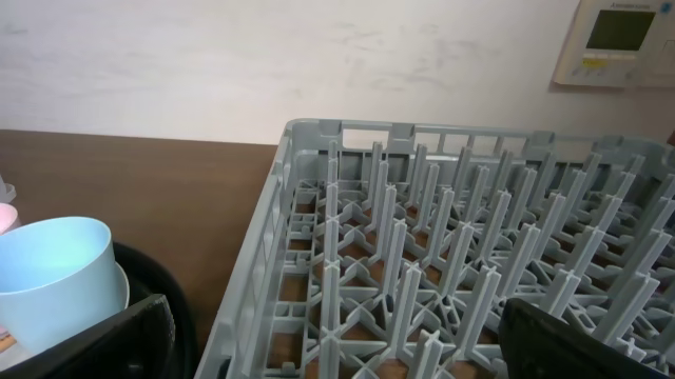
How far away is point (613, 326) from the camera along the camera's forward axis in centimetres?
27.2

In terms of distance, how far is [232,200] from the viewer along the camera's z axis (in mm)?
461

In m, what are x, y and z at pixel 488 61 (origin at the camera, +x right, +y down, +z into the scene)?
(0.245, -0.202, 0.540)

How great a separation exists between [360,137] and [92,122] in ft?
1.656

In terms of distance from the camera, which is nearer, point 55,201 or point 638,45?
point 55,201

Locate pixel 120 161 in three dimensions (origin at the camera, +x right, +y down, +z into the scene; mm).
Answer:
(-342, -43, 544)

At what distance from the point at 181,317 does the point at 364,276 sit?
0.521ft

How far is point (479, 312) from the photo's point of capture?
0.806 ft

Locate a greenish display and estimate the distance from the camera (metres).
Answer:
(622, 28), 0.492 metres

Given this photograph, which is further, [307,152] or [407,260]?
[307,152]

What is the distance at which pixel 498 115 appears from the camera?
583mm

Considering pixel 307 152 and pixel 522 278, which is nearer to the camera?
pixel 522 278

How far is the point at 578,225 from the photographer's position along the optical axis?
1.348 ft

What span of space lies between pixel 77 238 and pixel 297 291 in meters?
0.178

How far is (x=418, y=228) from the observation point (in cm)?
40.3

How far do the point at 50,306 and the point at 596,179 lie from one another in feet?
1.966

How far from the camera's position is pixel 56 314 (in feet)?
0.679

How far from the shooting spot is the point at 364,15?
1.703ft
